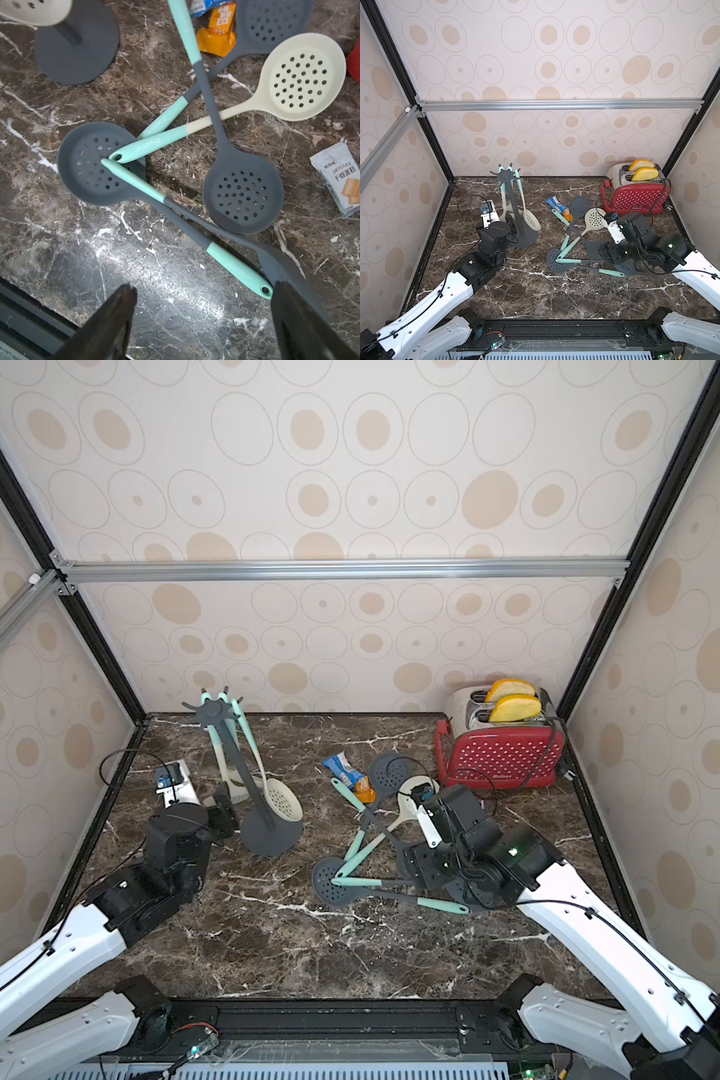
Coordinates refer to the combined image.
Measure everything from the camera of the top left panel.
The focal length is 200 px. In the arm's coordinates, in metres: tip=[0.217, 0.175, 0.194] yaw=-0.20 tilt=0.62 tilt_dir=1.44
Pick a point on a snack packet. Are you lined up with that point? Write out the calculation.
Snack packet: pixel (344, 178)
Spot straight below the gripper: (212, 241)
Error right in the image ≈ 0.172 m
Error up in the image ≈ 0.076 m
Image right, in the arm's axes = (cos(yaw), sin(yaw)) = (cos(-0.20), sin(-0.20)) = (0.980, -0.199)
Image up, in the arm's axes = (-sin(yaw), cos(yaw)) = (0.199, 0.980)
Move = error right × image right + error up × image up = 0.172 × (0.980, -0.199) + 0.076 × (0.199, 0.980) = (0.184, 0.040) m
New position = tip + move = (0.217, 0.175) + (0.184, 0.040) = (0.401, 0.215) m
Distance to move = √(0.184² + 0.040²) = 0.188 m
Lined up (within 0.02 m)? 0.188 ≥ 0.02, so no
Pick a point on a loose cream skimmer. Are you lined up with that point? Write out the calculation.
Loose cream skimmer: pixel (303, 76)
Spot straight below the gripper: (212, 241)
Error right in the image ≈ 0.125 m
Error up in the image ≈ 0.207 m
Image right, in the arm's axes = (cos(yaw), sin(yaw)) = (cos(-0.20), sin(-0.20)) = (0.980, -0.199)
Image up, in the arm's axes = (-sin(yaw), cos(yaw)) = (0.199, 0.980)
Move = error right × image right + error up × image up = 0.125 × (0.980, -0.199) + 0.207 × (0.199, 0.980) = (0.164, 0.178) m
New position = tip + move = (0.217, 0.175) + (0.164, 0.178) = (0.381, 0.353) m
Distance to move = √(0.164² + 0.178²) = 0.242 m
Lined up (within 0.02 m)? 0.242 ≥ 0.02, so no
